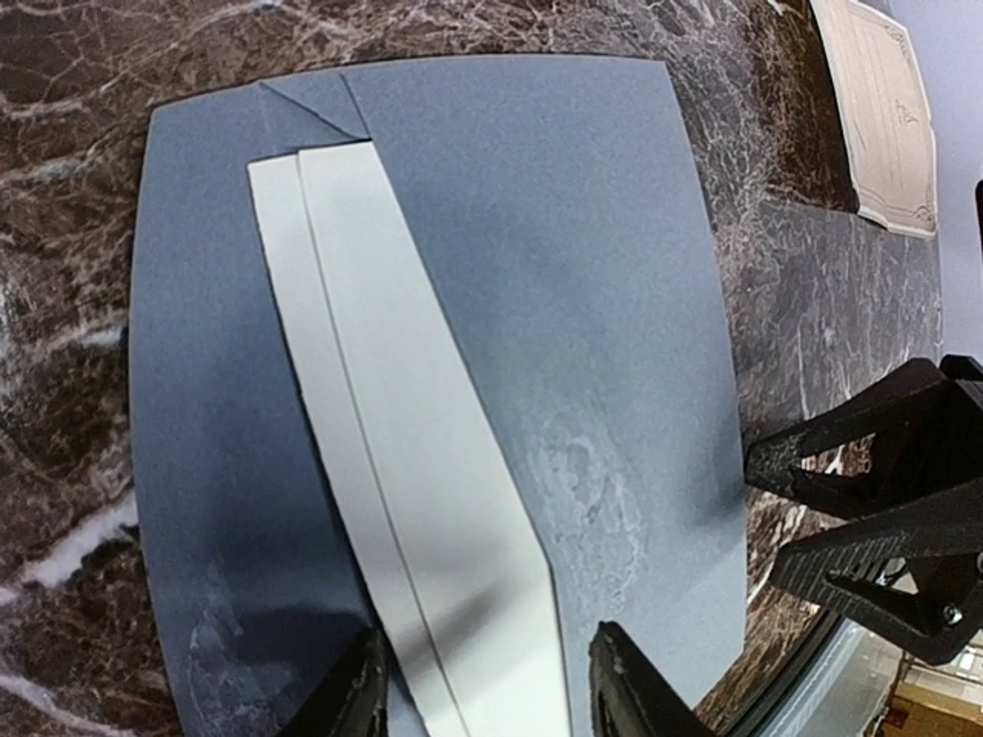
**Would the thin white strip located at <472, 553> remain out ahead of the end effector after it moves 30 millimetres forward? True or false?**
False

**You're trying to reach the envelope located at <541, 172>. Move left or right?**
Right

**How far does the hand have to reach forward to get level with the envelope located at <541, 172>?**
52 millimetres

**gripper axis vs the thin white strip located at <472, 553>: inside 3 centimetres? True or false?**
True

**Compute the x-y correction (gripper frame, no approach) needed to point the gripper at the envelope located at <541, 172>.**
Right 11 millimetres; up 82 millimetres

